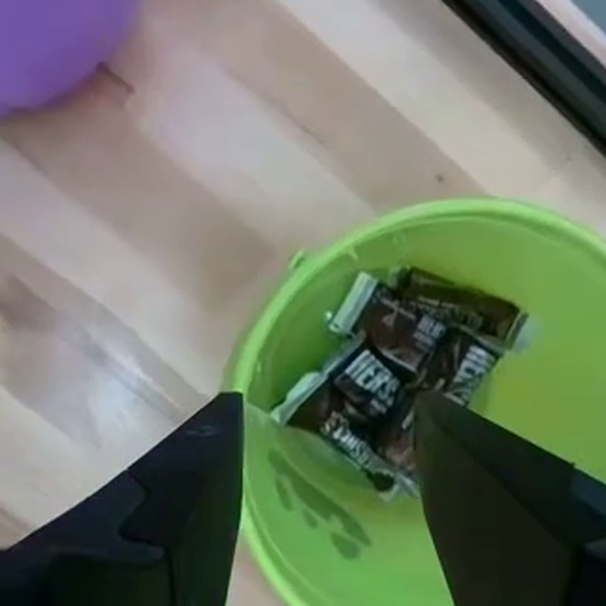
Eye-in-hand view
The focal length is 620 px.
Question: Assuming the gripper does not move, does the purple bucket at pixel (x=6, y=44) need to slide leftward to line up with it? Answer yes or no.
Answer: no

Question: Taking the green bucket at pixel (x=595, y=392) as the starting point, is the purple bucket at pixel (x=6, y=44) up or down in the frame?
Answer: up

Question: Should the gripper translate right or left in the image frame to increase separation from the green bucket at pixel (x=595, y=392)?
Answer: left

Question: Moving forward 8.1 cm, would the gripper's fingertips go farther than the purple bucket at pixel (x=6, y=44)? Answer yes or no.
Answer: no

